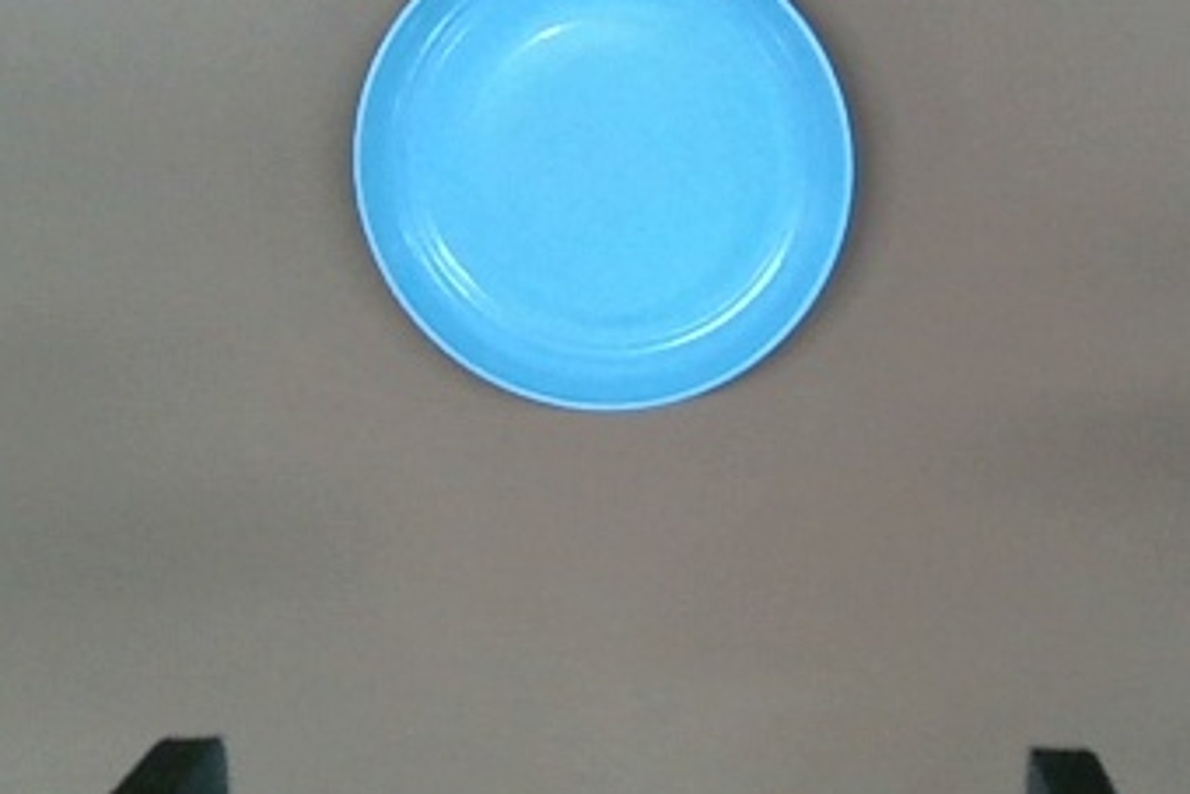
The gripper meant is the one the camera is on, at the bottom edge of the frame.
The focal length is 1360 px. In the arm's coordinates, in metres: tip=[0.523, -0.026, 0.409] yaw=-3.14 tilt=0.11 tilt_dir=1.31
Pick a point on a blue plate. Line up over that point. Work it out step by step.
Blue plate: pixel (600, 124)
Going straight down, the gripper lands at: (720, 219)
Offset right in the image ≈ -0.048 m
Offset up in the image ≈ 0.040 m
Image right, in the arm's axes = (cos(yaw), sin(yaw)) = (cos(-3.14), sin(-3.14)) = (-1.000, -0.002)
Image up, in the arm's axes = (-sin(yaw), cos(yaw)) = (0.002, -1.000)
Move = offset right × image right + offset up × image up = -0.048 × (-1.000, -0.002) + 0.040 × (0.002, -1.000) = (0.048, -0.040) m
Target = tip + move = (0.523, -0.026) + (0.048, -0.040) = (0.571, -0.066) m
Distance to move = √(0.048² + (-0.040)²) = 0.062 m
Lined up to begin with (within 0.02 m)? 0.062 ≥ 0.02, so no
